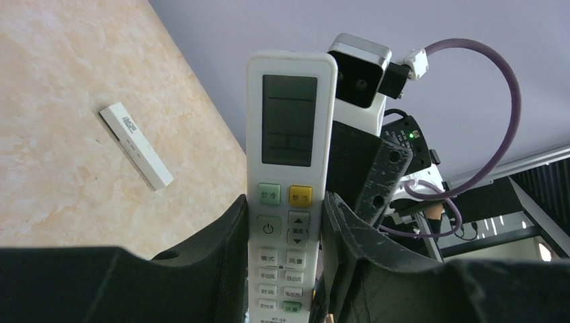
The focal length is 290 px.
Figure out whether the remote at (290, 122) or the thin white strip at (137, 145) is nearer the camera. the remote
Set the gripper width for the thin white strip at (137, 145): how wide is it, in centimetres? 3.7 cm
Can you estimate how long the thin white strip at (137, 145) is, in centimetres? 15.1 cm
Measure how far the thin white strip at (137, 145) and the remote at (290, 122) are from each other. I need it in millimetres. 421 mm
